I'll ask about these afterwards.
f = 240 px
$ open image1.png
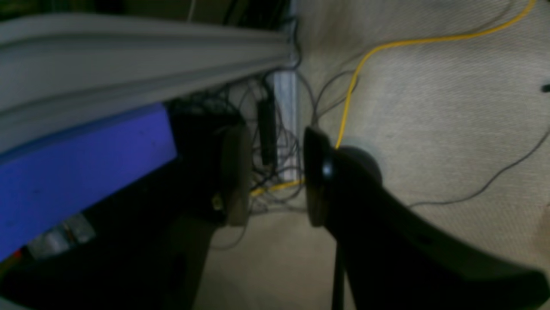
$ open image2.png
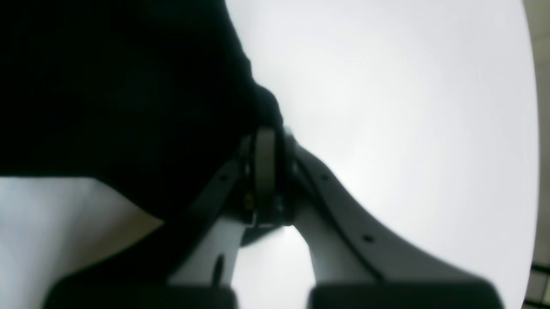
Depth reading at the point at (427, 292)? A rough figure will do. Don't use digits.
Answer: thirty-eight millimetres
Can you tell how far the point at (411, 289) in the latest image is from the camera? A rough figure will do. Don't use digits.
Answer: thirty-eight millimetres
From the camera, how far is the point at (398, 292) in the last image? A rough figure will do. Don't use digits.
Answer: thirty-eight millimetres
